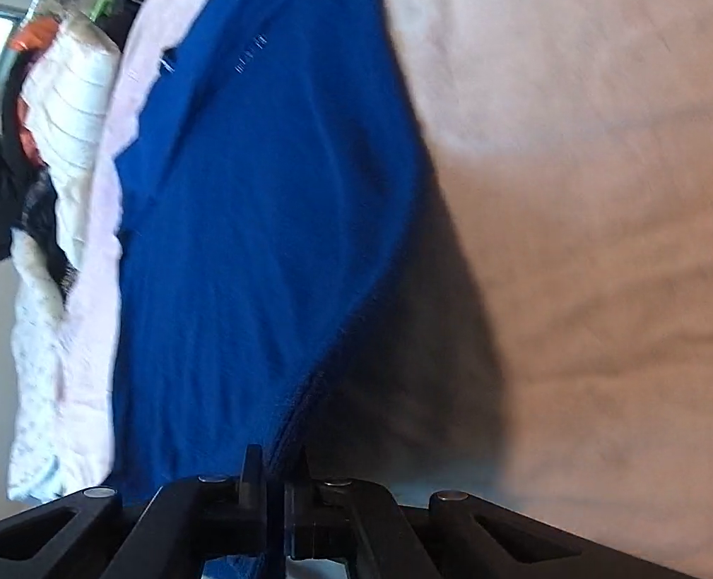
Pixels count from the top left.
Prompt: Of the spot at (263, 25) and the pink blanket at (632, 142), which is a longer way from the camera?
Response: Probably the spot at (263, 25).

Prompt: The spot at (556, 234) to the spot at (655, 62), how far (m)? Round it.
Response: 0.07 m

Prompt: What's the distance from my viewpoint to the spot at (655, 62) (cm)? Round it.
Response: Roughly 14 cm from the viewpoint.

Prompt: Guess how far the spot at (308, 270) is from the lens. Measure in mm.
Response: Depth: 249 mm.

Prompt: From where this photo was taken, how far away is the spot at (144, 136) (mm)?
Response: Approximately 541 mm.

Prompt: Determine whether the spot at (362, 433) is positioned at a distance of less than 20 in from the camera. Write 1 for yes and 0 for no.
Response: 1

